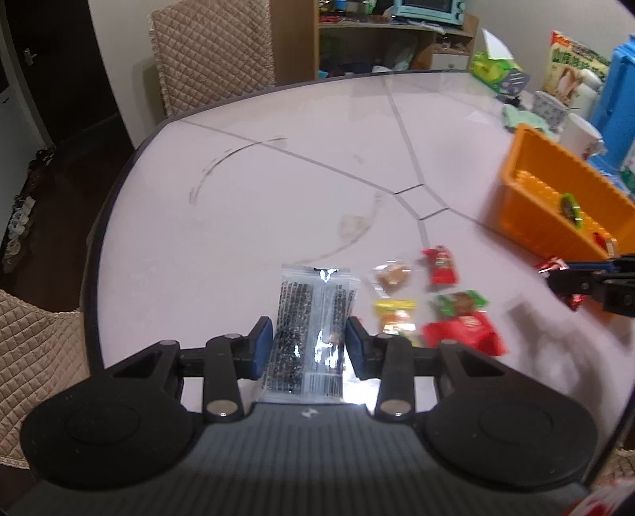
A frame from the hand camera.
Prompt: So how far away from us is the spot at (x=193, y=154) in this picture (cm)?
Response: 38.0 centimetres

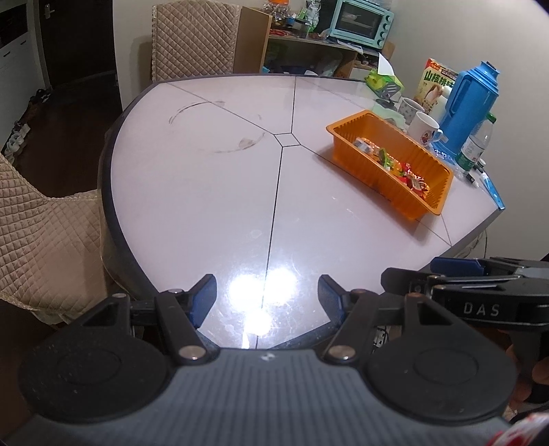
Prompt: So how far away from us is the spot at (x=308, y=336) in this picture (cm)?
Response: 29.7 centimetres

